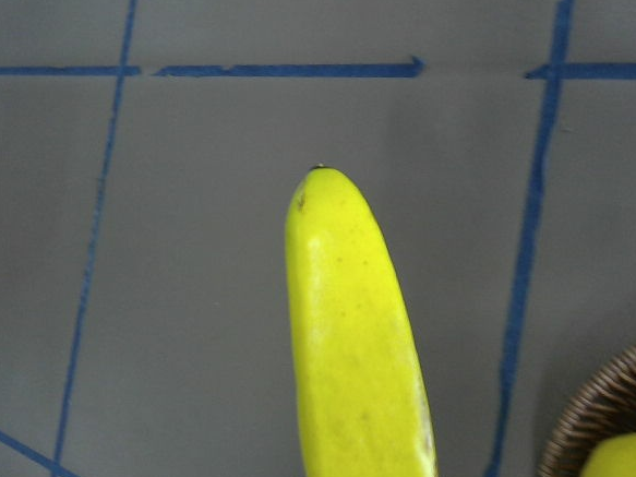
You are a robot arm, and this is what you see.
Along the camera's viewing axis, the spot at (404, 215) is 0.374 m out.
The spot at (542, 178) lies at roughly 0.326 m from the camera.
Straight-line distance, the spot at (476, 120) to the spot at (290, 46): 0.182 m.
The picture puts the spot at (4, 306) at a depth of 0.639 m.
The spot at (290, 46) lies at roughly 0.440 m from the camera.
In this image, the depth of the spot at (563, 466) is roughly 0.273 m.
The range from the camera to the spot at (447, 370) is 0.348 m.
